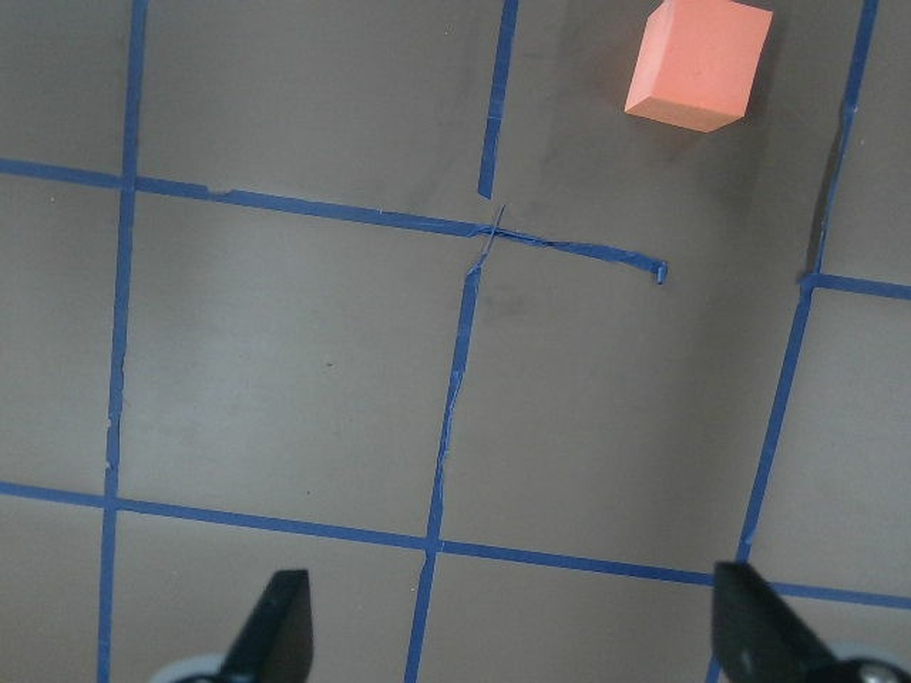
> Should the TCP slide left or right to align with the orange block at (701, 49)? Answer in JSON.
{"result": "right"}
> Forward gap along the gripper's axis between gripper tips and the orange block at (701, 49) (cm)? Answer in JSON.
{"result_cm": 24.9}
